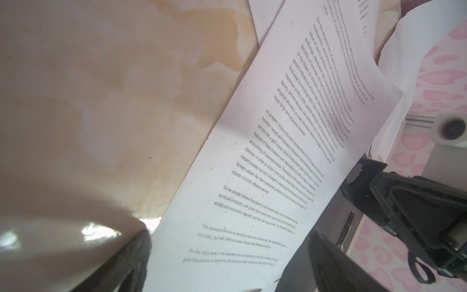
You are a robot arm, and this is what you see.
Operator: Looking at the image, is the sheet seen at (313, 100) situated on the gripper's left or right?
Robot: right
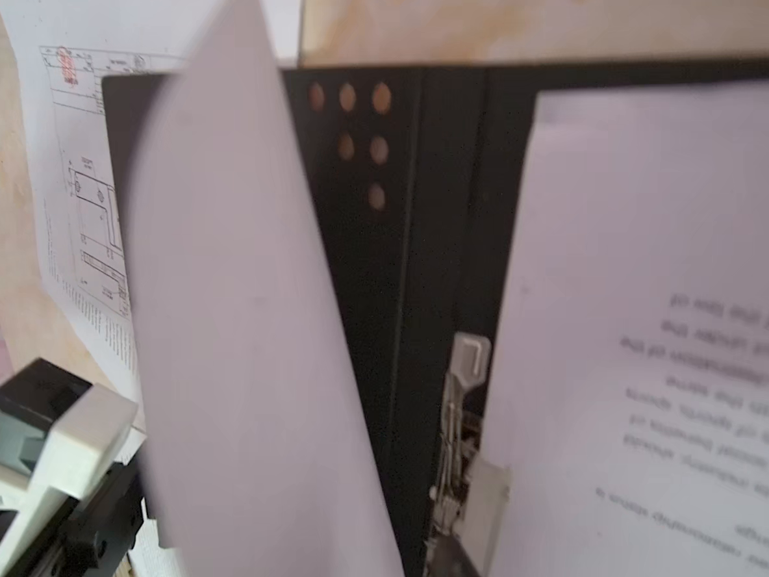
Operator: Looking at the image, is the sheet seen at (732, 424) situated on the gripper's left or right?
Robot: right
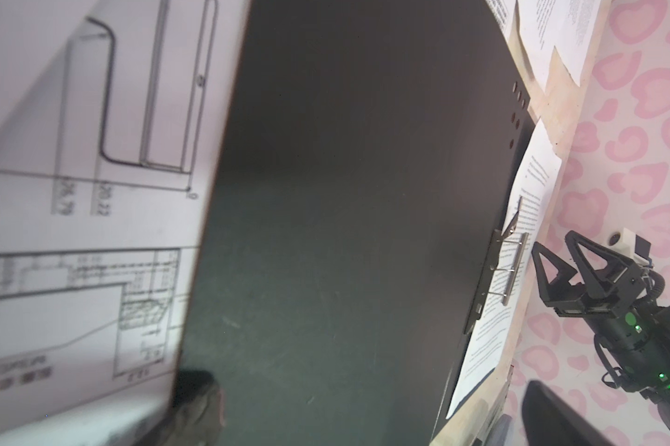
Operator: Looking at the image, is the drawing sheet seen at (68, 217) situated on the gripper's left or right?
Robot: left
